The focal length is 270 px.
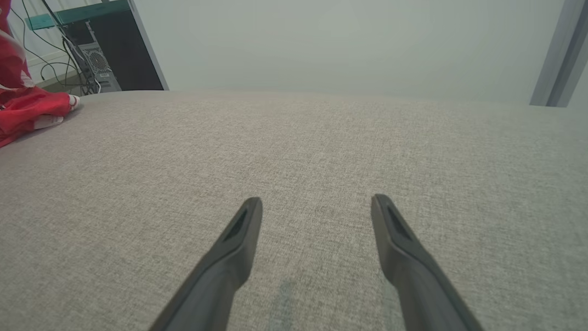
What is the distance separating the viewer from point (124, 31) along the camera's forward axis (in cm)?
145.0

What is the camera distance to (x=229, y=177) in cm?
20.1

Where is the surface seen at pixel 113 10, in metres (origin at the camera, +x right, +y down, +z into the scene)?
(-0.870, -0.750, 1.381)

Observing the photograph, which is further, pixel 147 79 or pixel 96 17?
pixel 147 79

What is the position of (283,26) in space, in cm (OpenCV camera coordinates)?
(-2.3, -31.0, 62.2)

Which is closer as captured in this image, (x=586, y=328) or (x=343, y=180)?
(x=586, y=328)

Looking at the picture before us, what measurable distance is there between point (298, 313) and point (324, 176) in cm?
9.5

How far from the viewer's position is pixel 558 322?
92 millimetres

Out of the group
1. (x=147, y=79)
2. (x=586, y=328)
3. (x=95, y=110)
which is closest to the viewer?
(x=586, y=328)

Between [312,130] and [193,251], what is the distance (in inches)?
5.70

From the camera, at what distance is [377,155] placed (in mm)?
200

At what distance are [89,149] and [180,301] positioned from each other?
11.16 inches

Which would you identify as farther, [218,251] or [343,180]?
[343,180]

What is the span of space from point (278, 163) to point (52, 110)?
339mm

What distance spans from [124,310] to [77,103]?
16.11 inches

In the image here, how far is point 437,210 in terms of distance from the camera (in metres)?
0.146

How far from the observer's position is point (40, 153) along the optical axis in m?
0.292

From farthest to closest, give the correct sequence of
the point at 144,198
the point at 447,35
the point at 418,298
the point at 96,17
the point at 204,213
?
the point at 96,17
the point at 447,35
the point at 144,198
the point at 204,213
the point at 418,298

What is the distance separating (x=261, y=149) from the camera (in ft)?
0.750

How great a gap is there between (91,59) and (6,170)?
1297 millimetres

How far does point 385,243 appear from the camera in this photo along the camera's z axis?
8.3cm

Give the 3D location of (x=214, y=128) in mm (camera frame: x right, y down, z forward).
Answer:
(-79, -37, 280)

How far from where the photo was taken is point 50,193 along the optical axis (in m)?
0.222
